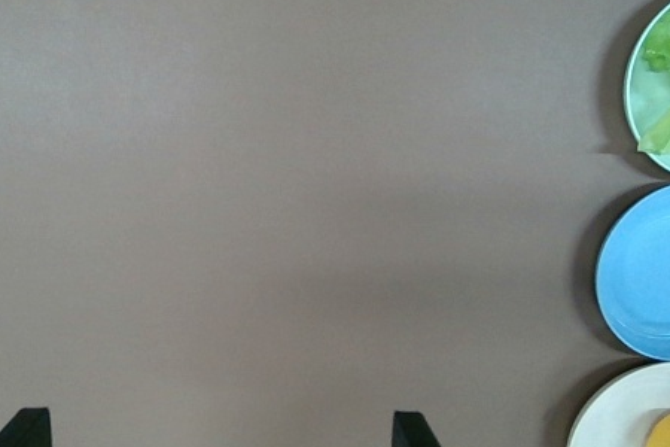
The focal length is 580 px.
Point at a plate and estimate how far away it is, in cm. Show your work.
Pixel: (661, 279)
Endpoints: (662, 188), (662, 359)
Apparent span = 359 − 188 = 171 px
Actual span ≈ 19.2 cm
Depth = focal length × actual span / apparent span = 580 × 19.2 / 171 = 65.1 cm
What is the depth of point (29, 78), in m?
0.586
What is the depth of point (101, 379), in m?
0.641
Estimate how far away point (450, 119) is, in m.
0.602
